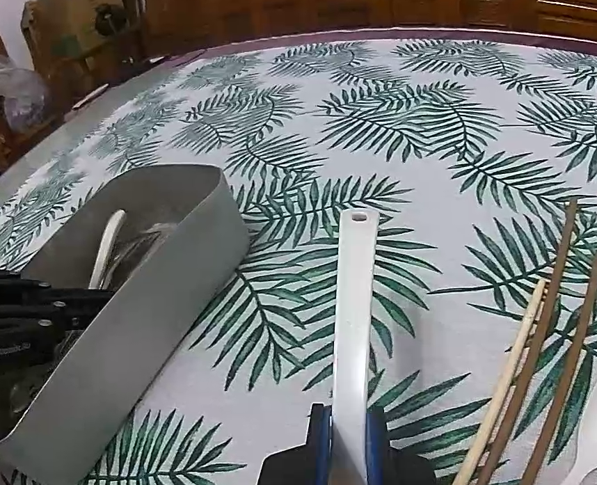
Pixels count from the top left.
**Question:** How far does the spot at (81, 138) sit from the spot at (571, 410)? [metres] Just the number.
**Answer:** 0.798

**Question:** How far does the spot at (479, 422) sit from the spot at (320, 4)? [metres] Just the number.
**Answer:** 1.470

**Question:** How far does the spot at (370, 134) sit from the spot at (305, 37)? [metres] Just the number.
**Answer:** 1.096

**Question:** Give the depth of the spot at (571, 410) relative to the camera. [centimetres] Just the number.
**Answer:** 14.1

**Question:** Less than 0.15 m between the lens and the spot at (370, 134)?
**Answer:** nope

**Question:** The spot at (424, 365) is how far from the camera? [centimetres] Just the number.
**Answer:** 18.1

